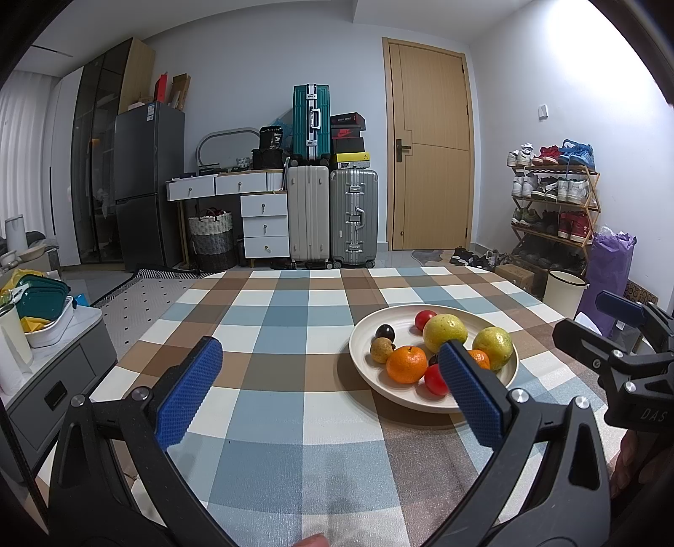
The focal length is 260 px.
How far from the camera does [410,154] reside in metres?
2.43

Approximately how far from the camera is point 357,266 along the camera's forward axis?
2235 millimetres

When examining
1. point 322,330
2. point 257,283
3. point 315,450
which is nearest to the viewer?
point 315,450

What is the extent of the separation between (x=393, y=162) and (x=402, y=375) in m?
2.53

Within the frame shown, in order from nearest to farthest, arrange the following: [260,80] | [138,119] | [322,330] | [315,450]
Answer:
[315,450] → [322,330] → [138,119] → [260,80]

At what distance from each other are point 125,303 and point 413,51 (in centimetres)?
377.2

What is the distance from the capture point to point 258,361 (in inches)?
12.76

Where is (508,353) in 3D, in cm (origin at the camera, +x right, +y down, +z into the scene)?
(21.7, 11.0, 24.6)

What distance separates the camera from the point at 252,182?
2.03m

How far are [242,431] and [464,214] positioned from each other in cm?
298.4

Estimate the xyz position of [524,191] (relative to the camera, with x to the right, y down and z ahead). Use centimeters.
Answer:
(146.0, -54.2, 149.0)

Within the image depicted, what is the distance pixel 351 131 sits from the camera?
2.05 meters

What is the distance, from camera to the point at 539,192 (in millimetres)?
1328

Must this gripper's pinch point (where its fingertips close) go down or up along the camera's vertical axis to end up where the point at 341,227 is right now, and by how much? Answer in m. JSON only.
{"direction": "up", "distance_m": 0.328}

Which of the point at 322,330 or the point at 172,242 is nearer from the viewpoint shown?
the point at 322,330

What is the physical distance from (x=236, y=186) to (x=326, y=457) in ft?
7.12

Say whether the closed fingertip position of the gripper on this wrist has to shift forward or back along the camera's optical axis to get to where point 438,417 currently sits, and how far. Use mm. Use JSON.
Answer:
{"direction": "forward", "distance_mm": 93}

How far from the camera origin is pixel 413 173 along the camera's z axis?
248.5cm

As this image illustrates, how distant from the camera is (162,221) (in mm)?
2027

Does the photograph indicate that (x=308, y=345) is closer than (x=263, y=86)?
Yes

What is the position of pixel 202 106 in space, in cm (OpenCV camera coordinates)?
(-138.5, -171.2, 219.2)

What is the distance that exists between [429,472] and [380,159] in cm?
263.4

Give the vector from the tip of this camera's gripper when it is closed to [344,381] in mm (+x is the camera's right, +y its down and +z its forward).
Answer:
(18, 108, 161)

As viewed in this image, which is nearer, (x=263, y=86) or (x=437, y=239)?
(x=263, y=86)

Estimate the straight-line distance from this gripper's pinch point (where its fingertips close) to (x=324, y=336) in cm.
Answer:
26.9

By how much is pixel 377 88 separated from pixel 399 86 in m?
0.25

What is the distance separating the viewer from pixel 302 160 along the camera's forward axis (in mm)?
2091
